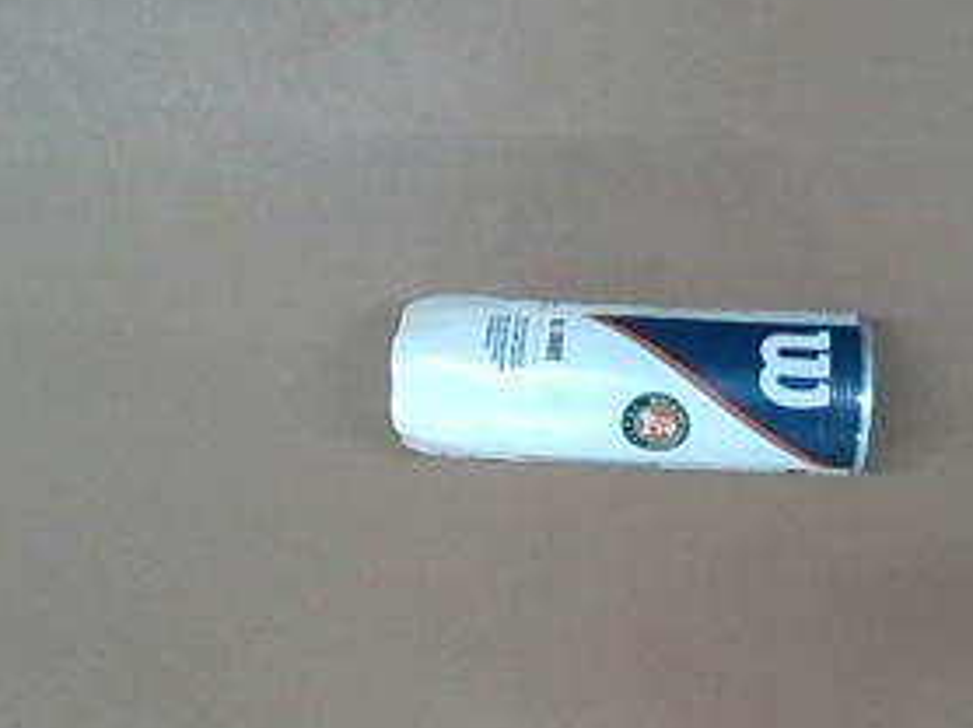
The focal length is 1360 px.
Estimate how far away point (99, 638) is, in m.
0.68
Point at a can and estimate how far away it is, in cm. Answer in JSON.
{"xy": [498, 376], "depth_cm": 58.9}
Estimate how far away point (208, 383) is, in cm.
66.1
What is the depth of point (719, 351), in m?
0.59
